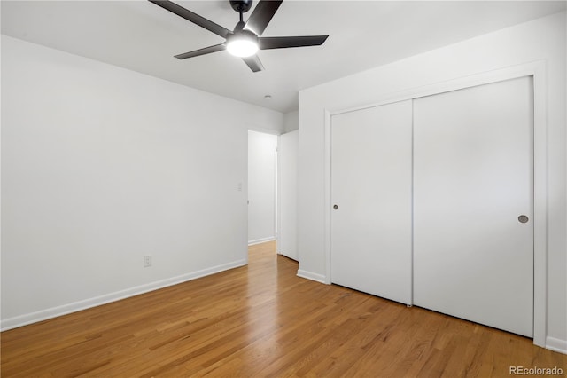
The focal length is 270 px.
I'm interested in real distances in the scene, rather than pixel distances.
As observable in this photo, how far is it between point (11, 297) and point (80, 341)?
30.9 inches

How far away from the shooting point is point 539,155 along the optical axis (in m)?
2.03

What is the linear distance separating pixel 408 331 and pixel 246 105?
3.50 meters

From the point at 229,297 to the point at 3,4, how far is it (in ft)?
9.86

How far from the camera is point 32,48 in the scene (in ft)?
7.88

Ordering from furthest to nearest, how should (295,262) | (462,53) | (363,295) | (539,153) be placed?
(295,262), (363,295), (462,53), (539,153)

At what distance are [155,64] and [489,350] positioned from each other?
3854mm

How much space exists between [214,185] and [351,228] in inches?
75.4

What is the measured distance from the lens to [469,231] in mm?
2373

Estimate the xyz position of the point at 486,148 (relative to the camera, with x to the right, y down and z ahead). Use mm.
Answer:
(1714, -340, 2287)

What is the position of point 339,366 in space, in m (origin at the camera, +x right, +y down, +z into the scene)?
(0.38, 1.19, 1.82)

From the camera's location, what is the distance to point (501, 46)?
7.25 feet

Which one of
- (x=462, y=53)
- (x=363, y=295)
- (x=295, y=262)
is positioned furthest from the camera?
(x=295, y=262)

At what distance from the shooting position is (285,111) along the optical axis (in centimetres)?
465

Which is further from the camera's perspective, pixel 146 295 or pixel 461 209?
pixel 146 295

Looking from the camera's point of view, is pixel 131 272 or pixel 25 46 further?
pixel 131 272

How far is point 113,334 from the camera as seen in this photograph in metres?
2.23

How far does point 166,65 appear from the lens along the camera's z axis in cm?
284

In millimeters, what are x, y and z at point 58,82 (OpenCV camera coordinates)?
(-2103, -992, 2541)

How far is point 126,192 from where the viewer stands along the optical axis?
9.71 feet

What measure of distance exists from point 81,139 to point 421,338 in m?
3.53

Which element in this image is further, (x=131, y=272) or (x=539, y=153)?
(x=131, y=272)

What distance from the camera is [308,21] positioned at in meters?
2.06
